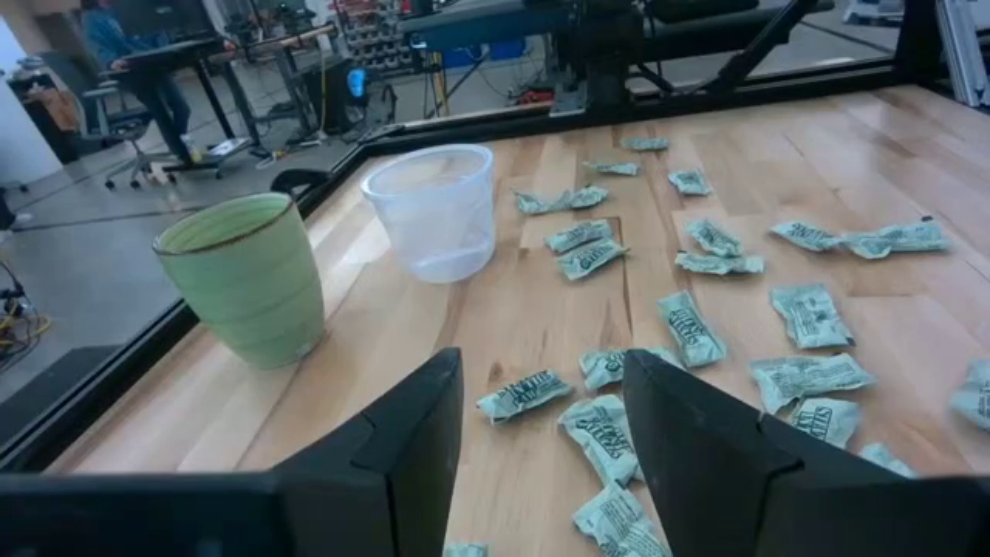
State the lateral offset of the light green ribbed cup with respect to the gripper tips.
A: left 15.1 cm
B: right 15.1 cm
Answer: A: left 15.1 cm
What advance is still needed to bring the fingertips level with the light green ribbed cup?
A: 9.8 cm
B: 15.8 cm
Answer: B: 15.8 cm
